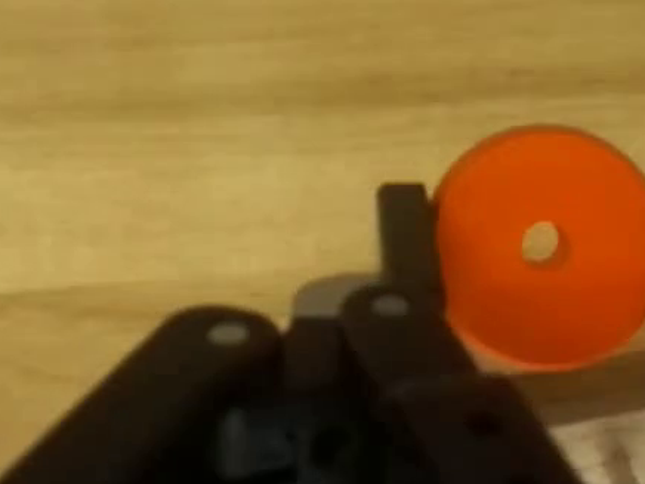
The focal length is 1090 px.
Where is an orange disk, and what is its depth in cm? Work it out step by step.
Position in the image: (596, 298)
Endpoints: (550, 126), (550, 372)
Span in the image = 372 - 126 = 246 px
True span ~ 3.8 cm
Distance = focal length * true span / span in the image = 1090 * 3.8 / 246 = 16.8 cm
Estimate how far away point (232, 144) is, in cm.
24.3
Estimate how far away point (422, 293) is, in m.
0.13
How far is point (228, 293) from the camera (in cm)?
24.9
